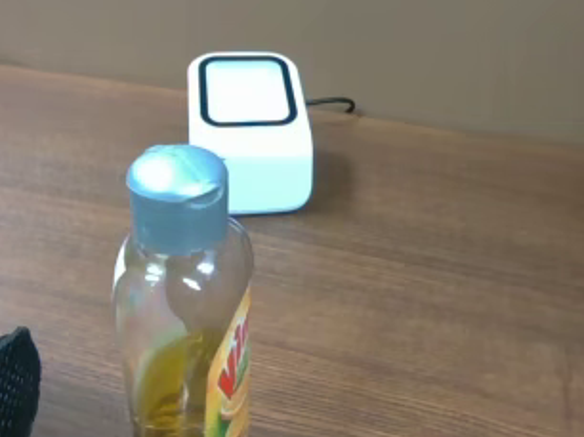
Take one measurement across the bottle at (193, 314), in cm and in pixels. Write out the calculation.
Physical size ≈ 4.3 cm
Endpoints: (115, 315), (247, 314)
Size in pixels = √((247 − 115)² + (315 − 314)²) = 132 px
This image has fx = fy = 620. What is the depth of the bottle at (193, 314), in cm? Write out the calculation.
Depth = focal length × physical size ÷ size in pixels = 620 × 4.3 ÷ 132 = 20.2 cm
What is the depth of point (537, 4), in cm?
56.4
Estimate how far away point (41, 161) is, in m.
0.518
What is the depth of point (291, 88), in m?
0.493
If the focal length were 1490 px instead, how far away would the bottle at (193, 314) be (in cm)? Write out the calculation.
Depth = focal length × physical size ÷ size in pixels = 1490 × 4.3 ÷ 132 = 48.5 cm
